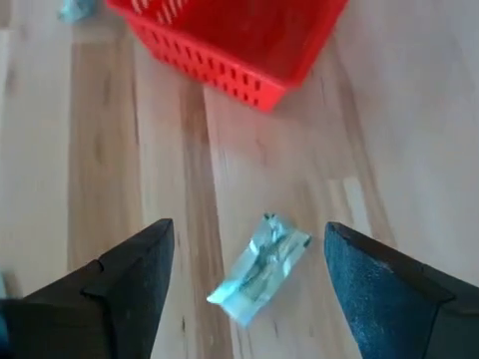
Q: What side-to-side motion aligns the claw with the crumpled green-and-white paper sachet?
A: 0.009 metres right
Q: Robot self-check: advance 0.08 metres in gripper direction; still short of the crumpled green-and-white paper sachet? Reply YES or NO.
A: NO
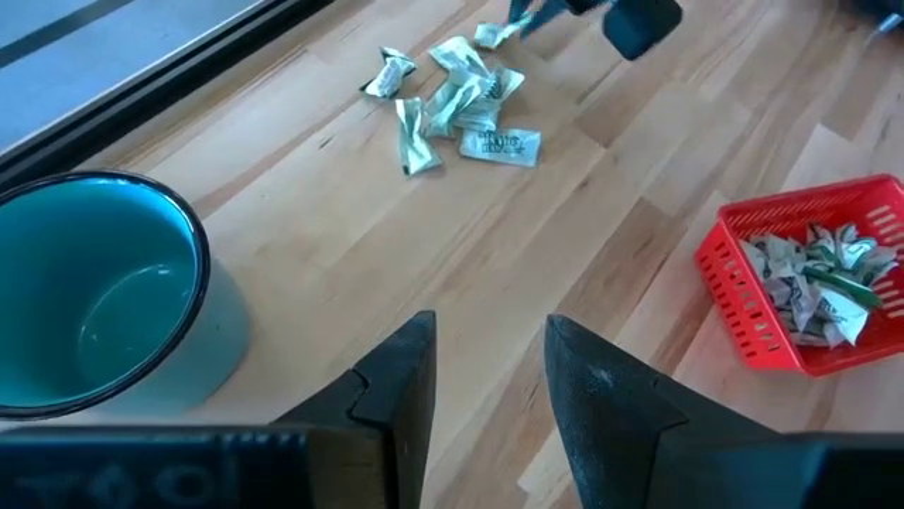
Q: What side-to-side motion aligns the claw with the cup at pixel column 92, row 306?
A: 0.223 metres left
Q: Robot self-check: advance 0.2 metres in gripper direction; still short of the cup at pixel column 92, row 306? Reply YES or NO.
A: NO
